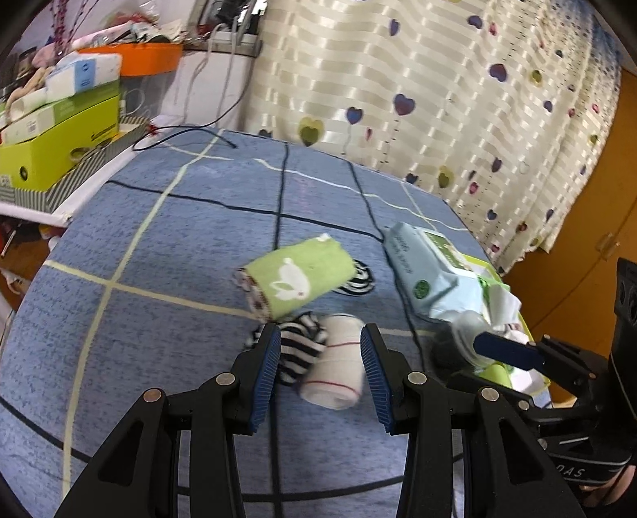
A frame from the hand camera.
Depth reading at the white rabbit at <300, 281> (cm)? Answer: 22.8
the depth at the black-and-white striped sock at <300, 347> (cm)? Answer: 16.5
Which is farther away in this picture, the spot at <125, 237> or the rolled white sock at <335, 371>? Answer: spot at <125, 237>
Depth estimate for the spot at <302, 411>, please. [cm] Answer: 17.1
